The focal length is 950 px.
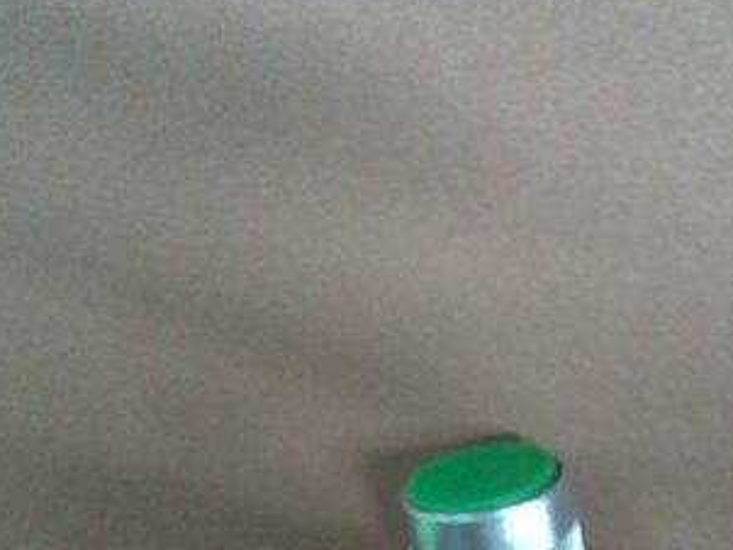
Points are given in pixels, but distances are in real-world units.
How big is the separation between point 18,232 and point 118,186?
0.019 metres

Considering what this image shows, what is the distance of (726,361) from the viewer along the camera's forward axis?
146mm

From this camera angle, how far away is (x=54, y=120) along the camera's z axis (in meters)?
0.157

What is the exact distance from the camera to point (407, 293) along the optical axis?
0.502ft

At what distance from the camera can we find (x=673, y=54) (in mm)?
140

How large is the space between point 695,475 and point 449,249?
0.056 m

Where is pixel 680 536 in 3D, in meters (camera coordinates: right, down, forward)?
(0.054, 0.045, 0.153)

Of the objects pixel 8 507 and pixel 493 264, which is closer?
pixel 493 264

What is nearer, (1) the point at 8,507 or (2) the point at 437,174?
(2) the point at 437,174

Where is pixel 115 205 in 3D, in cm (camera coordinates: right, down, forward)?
(-3.9, -1.0, 15.8)

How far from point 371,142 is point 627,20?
4.2cm

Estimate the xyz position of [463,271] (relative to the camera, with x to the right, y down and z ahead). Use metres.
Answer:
(0.016, 0.000, 0.151)

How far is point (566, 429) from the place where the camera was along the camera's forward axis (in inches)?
6.02

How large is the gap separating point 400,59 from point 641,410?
2.63 inches

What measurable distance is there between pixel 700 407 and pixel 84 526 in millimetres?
109

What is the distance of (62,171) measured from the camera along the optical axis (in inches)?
6.24

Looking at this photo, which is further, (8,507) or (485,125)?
(8,507)

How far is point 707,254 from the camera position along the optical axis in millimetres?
144

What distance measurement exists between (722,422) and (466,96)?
0.066m

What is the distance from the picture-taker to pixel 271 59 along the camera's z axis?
0.491 ft

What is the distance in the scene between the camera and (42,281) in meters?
0.163
